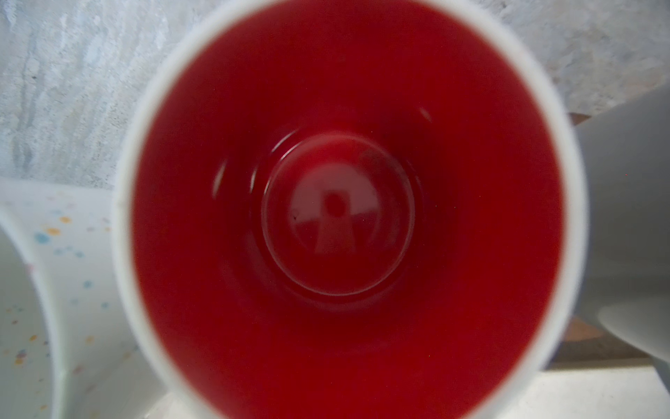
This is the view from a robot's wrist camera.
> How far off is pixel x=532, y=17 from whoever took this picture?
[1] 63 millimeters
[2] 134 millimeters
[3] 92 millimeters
2
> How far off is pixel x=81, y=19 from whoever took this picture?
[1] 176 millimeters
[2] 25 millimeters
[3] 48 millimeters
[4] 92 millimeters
1
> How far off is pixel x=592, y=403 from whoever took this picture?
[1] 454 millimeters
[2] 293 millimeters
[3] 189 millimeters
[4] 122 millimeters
4
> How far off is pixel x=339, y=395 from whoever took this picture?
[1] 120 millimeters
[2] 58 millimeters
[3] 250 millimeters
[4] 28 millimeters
2
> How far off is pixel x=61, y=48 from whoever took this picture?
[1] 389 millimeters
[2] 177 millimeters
2
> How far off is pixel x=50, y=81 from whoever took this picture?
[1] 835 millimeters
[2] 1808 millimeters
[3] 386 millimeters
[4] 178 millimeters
4
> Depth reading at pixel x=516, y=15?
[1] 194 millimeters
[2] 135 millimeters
2
